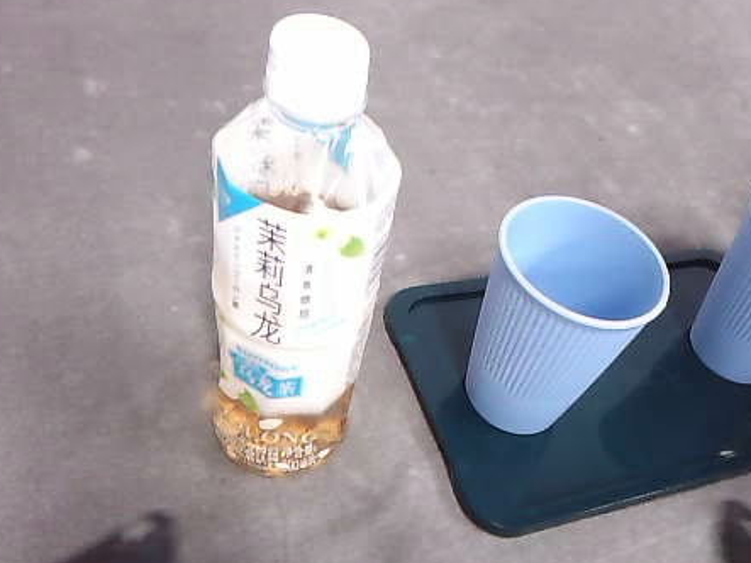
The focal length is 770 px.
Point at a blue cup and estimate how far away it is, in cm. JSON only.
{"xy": [577, 278], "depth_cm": 39.9}
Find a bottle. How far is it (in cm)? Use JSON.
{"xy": [305, 168], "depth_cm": 24.1}
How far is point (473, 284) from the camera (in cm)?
47.4
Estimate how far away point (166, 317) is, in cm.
40.8
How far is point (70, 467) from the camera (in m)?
0.35
